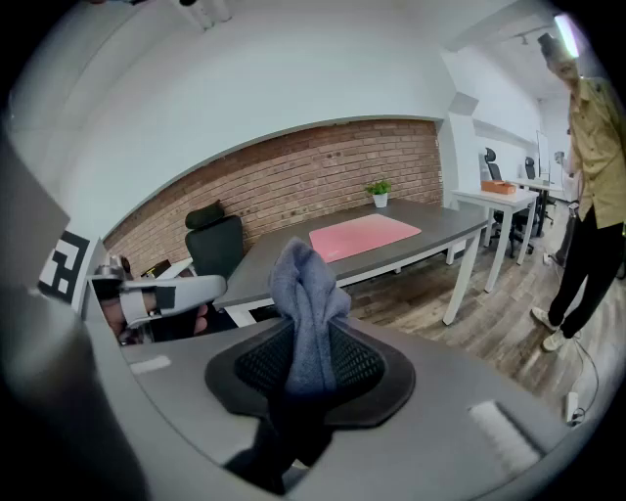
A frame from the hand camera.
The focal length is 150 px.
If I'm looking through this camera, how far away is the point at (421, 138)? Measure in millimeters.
Approximately 982 millimeters
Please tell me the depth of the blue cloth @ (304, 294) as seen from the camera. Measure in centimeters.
Approximately 11.1 centimeters
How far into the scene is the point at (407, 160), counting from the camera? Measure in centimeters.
Approximately 105.6 centimeters
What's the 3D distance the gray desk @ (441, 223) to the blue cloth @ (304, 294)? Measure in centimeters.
Approximately 73.3 centimeters
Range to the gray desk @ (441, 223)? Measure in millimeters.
Approximately 536 millimeters
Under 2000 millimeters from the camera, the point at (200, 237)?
Yes
